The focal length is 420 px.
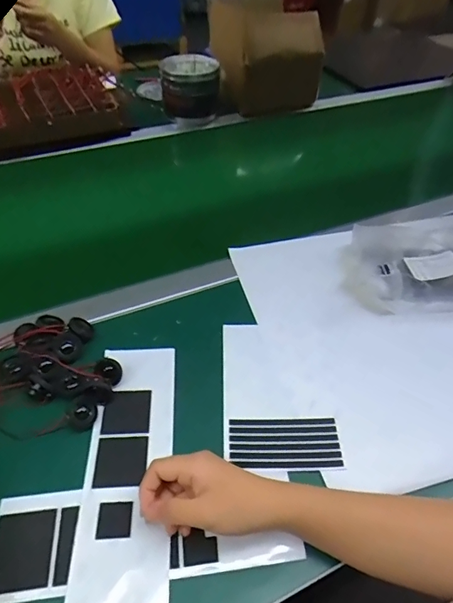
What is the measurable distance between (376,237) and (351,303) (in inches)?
4.73

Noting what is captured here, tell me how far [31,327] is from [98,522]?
233 millimetres

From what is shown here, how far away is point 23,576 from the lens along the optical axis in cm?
34.3

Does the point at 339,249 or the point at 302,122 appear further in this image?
the point at 302,122

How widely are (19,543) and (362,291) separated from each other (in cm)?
45.3

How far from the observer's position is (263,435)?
0.43 meters

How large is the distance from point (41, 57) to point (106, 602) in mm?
1218

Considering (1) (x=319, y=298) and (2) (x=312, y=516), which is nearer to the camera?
(2) (x=312, y=516)

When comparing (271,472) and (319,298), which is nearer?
(271,472)

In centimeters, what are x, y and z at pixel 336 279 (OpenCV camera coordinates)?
(14.6, -2.9, 55.2)

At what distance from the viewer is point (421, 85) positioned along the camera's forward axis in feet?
3.62

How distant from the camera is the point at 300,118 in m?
1.05

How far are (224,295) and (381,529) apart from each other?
0.32 metres

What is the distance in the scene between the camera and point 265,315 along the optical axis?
1.749 feet

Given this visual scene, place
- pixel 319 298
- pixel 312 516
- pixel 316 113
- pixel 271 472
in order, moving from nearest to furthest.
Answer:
pixel 312 516
pixel 271 472
pixel 319 298
pixel 316 113

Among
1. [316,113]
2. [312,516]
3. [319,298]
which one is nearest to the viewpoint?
[312,516]

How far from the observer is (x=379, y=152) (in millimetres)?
1126

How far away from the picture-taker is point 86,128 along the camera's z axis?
793 millimetres

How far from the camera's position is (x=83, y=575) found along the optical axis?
1.127 ft

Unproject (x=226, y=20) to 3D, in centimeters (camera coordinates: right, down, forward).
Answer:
(0.1, -56.4, 83.5)

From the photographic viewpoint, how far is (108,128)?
823 mm

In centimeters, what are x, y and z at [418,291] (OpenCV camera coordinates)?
(25.1, -1.3, 54.3)

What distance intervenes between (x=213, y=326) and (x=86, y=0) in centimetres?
104.0
